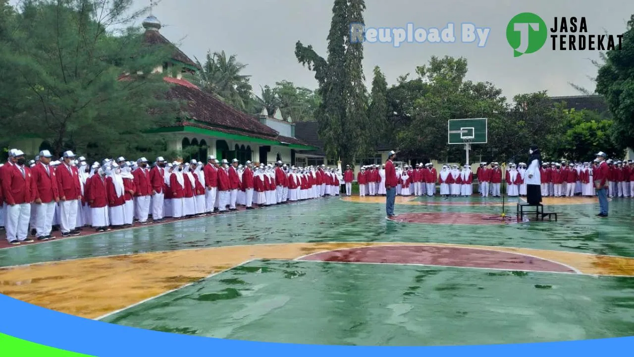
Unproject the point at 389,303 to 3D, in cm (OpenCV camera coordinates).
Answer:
(80, 139, 621)

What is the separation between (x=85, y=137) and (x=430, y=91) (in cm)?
2845

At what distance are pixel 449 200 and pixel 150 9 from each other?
15.4m

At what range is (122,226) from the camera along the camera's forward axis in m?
14.9

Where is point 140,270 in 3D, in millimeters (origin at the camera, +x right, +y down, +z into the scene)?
(-2637, 1376, 8383)

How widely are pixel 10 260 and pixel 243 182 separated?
12.3 metres

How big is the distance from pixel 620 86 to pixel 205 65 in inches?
1480

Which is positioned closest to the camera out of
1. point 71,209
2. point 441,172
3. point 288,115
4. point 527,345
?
point 527,345

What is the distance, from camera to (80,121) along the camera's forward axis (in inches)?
680

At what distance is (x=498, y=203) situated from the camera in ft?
76.5

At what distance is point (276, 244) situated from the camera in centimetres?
1109

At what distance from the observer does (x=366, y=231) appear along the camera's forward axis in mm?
13148

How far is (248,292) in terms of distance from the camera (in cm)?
682

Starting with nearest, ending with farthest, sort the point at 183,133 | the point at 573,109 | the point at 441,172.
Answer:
the point at 183,133
the point at 441,172
the point at 573,109

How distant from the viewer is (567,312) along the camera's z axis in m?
5.81

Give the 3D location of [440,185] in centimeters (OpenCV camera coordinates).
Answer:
(680, 37, 3078)

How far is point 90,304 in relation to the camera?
20.8 feet

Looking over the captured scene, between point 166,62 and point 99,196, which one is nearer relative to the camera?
point 99,196

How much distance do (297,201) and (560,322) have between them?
21.8 metres

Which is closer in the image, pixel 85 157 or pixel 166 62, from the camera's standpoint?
pixel 85 157

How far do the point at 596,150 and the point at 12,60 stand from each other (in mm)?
31230

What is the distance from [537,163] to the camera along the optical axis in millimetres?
14664

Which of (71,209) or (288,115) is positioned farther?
(288,115)
